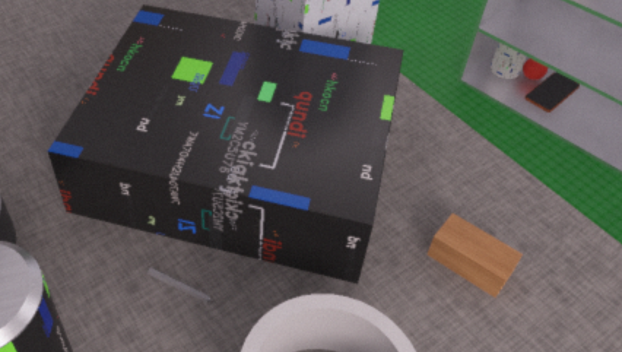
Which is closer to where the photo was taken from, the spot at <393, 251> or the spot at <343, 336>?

That's the spot at <343, 336>.

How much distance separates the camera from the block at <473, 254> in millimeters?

422 mm.

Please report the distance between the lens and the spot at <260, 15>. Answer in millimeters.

Estimated at 541 mm.

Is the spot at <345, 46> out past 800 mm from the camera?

no

